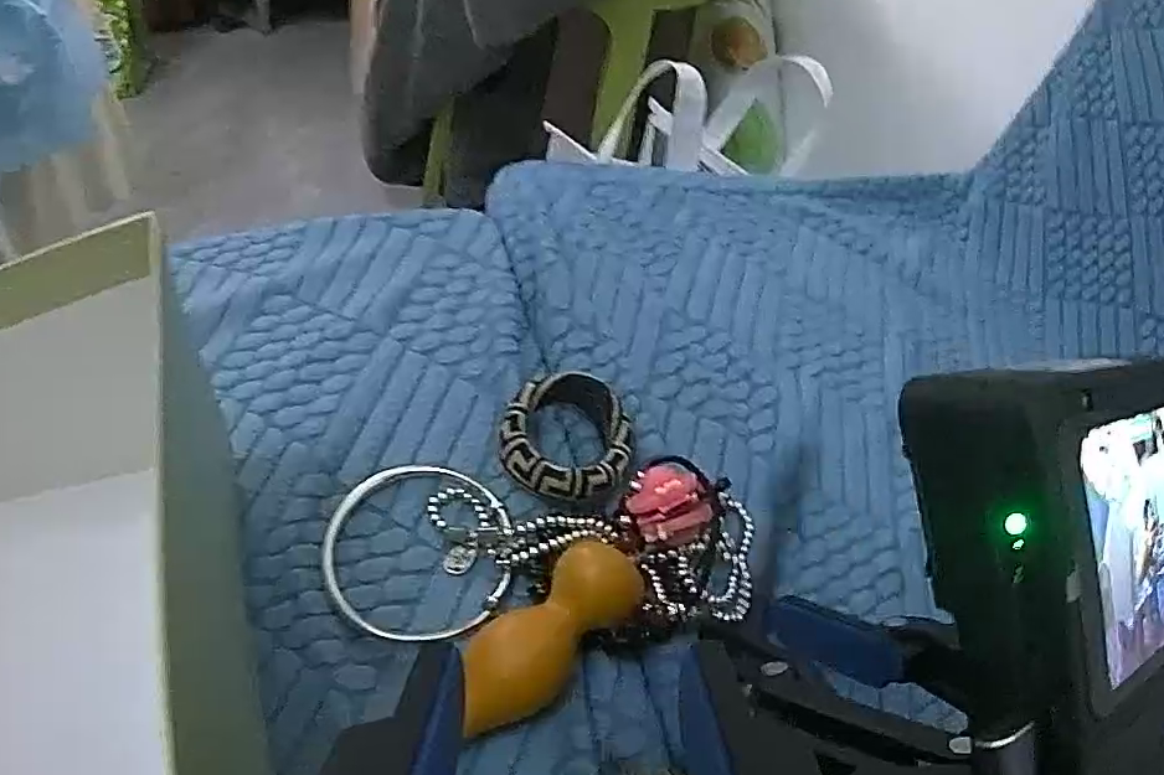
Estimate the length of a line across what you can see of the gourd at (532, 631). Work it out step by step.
True size ≈ 2.6 cm
Edges: (512, 608), (571, 674)
Apparent size = √((571 - 512)² + (674 - 608)²) = 89 px
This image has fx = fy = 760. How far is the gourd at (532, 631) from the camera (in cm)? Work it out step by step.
Distance from the camera = focal length × true size / apparent size = 760 × 2.6 / 89 = 22.2 cm
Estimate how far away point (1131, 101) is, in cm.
33.9
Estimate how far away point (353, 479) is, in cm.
26.4
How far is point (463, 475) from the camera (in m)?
0.27
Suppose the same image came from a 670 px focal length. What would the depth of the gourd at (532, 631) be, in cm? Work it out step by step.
Distance from the camera = focal length × true size / apparent size = 670 × 2.6 / 89 = 19.6 cm
